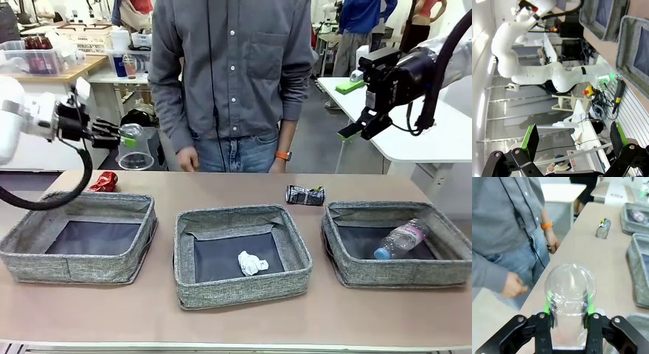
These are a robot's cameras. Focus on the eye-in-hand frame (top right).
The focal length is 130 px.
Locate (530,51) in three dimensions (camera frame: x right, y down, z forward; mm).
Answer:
(-1334, -1657, 5707)

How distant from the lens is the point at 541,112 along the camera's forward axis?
10.721 feet

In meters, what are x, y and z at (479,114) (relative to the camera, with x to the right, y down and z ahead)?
(-1.870, 0.577, 2.675)

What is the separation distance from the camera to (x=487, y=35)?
4.010 metres

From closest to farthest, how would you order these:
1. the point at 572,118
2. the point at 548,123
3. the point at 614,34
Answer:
the point at 614,34, the point at 572,118, the point at 548,123

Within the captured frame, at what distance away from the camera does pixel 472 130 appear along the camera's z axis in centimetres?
224.7

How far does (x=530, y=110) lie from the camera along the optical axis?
128.33 inches

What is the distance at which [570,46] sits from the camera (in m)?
2.804

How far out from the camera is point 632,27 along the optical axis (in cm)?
40.9

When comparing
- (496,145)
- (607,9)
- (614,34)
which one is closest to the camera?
(614,34)

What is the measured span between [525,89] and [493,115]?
4.024 feet

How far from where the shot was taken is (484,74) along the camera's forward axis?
3646 millimetres

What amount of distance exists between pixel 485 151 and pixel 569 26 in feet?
9.099

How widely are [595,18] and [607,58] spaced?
25.8cm

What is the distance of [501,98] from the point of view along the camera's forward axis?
3.454m

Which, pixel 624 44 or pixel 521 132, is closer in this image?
pixel 624 44

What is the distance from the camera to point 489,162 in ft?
0.291

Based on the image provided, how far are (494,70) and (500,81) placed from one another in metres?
0.825

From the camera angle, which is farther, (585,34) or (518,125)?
(518,125)

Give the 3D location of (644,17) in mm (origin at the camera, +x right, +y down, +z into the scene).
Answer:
(298, -257, 368)

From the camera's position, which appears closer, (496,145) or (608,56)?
(608,56)

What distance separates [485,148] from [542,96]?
201.1 centimetres

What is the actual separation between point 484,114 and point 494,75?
181.0 cm
